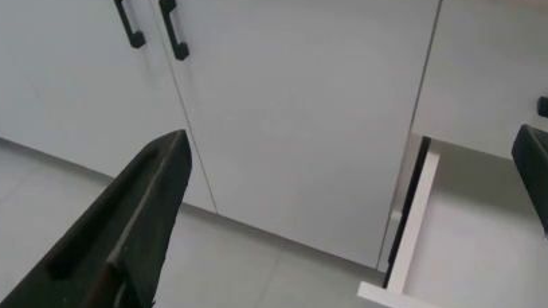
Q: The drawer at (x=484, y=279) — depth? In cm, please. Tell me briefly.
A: The drawer at (x=484, y=279) sits about 62.2 cm away.
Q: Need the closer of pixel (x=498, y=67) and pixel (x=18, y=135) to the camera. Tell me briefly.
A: The nearer one is pixel (x=498, y=67).
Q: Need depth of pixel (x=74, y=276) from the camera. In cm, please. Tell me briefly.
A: It's about 8.1 cm away.
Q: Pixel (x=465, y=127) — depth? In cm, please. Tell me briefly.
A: I'd say 54.6 cm.
